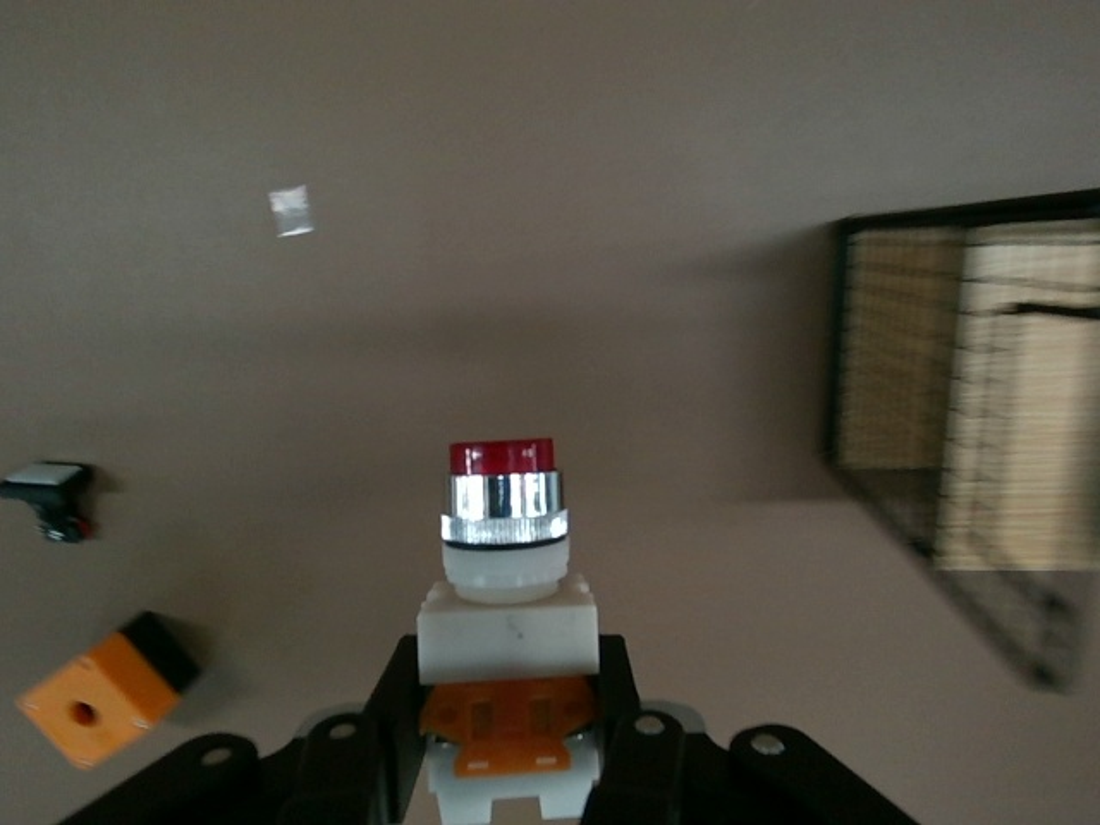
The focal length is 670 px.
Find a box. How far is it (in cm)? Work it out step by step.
Position in the image: (95, 705)
Endpoints: (84, 651), (142, 733)
Span in pixels = sqrt((142 - 84)^2 + (733 - 651)^2) = 100 px
True span ≈ 7.3 cm
Depth = focal length * true span / span in pixels = 670 * 7.3 / 100 = 48.9 cm
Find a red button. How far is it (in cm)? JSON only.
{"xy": [502, 576], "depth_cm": 14.5}
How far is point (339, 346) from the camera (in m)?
0.465
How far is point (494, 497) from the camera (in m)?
0.149
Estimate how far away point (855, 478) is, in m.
0.452
